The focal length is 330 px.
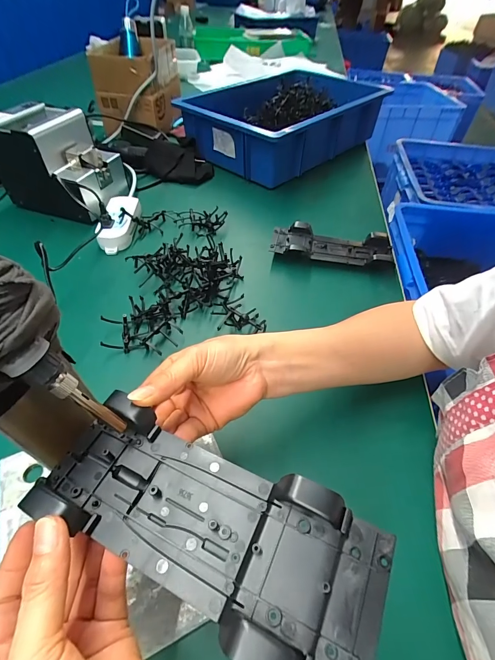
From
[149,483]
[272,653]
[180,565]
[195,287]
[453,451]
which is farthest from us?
[195,287]

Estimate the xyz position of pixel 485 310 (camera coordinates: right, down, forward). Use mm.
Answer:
(194, -16, 271)

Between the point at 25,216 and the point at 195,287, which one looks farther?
the point at 25,216

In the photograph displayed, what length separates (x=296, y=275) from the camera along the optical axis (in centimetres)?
51.6

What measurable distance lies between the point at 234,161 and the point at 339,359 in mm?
587

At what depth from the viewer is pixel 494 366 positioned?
24.1 centimetres

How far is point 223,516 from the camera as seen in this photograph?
18.5 centimetres

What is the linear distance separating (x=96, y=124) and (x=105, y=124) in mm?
156

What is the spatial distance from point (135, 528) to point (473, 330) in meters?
0.295

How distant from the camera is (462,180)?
119.9 cm

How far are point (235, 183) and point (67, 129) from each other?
1.076ft

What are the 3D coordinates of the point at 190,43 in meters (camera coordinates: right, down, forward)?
(-0.303, -1.506, 1.752)

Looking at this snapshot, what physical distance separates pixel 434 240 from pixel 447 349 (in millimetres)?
802

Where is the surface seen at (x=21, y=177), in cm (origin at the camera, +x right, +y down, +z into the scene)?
(-40.4, -27.2, 59.4)

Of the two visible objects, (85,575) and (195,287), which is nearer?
(85,575)

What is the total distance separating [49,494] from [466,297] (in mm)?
344

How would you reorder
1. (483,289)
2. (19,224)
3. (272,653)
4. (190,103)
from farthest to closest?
1. (190,103)
2. (19,224)
3. (483,289)
4. (272,653)

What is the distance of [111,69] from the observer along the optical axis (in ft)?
2.474

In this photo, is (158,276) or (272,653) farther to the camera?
(158,276)

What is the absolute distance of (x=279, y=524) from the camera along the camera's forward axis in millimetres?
177

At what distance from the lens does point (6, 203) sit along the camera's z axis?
2.134ft

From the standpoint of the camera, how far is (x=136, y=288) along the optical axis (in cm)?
47.9

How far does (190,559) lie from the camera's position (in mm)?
173
